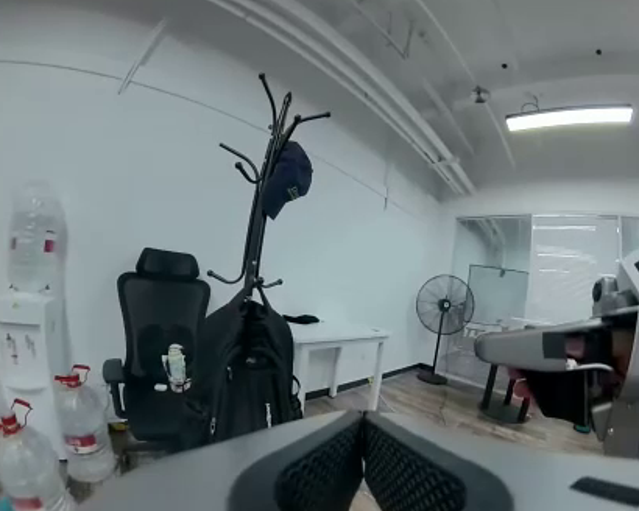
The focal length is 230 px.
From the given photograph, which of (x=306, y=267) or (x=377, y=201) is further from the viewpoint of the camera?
(x=377, y=201)

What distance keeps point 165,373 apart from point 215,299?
0.541m

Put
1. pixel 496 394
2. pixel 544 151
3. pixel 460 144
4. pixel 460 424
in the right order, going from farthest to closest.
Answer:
pixel 460 144 > pixel 544 151 > pixel 496 394 > pixel 460 424

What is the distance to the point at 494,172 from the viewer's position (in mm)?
2750

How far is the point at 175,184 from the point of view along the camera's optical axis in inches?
53.96

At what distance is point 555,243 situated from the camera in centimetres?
202.4

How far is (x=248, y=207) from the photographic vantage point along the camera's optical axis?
1.653 metres

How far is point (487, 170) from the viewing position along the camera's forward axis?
284.8 cm

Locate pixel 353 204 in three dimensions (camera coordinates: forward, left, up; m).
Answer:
(2.254, -0.313, 0.491)

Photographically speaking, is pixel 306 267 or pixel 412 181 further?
pixel 412 181

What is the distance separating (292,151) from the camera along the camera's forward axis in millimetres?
766

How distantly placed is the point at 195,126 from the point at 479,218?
11.048 feet

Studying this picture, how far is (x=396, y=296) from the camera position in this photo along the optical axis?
2.633m

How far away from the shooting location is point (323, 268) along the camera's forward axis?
6.608 ft

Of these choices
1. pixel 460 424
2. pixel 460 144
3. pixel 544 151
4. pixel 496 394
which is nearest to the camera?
pixel 460 424

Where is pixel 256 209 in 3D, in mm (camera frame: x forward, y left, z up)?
(768, 203, 150)

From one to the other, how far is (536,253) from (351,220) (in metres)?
2.345

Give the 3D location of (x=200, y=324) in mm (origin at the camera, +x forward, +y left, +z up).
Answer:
(1289, 706, -383)

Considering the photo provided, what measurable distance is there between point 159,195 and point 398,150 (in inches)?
100.38

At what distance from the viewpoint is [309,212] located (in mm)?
1957

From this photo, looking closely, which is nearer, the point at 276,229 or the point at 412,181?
the point at 276,229

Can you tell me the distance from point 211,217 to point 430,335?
3.113 metres

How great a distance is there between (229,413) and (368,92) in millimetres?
2267
